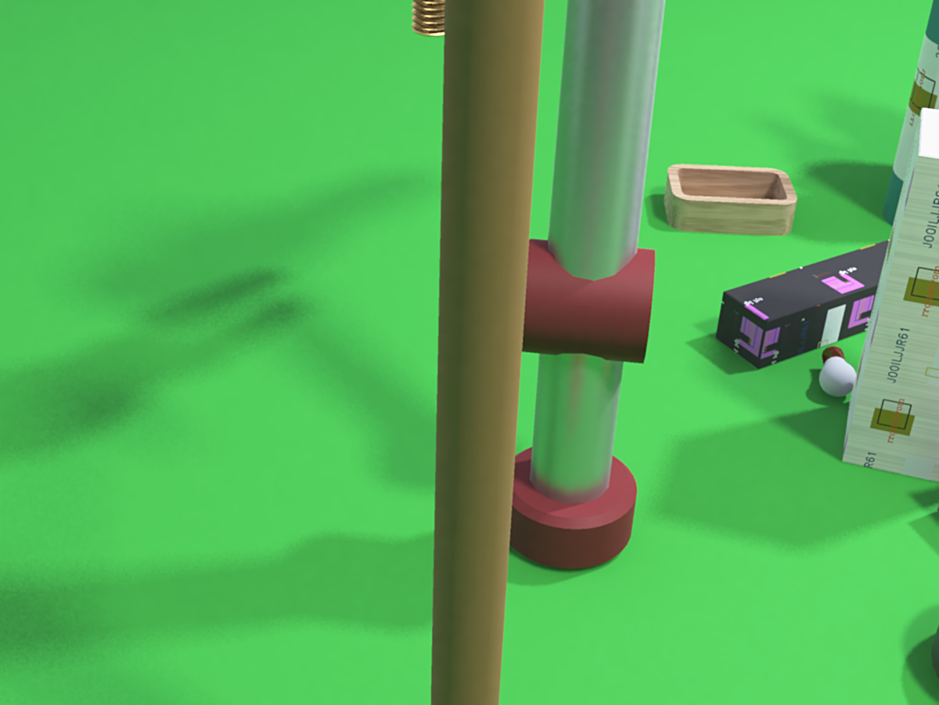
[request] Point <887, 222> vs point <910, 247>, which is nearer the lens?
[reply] Of point <887, 222> and point <910, 247>, the one in front from the camera's view is point <910, 247>.
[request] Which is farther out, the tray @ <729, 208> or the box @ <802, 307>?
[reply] Of the tray @ <729, 208> and the box @ <802, 307>, the one farther from the camera is the tray.
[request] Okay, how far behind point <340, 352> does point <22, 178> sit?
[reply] With point <340, 352> set to zero depth, point <22, 178> sits at 7.9 in.
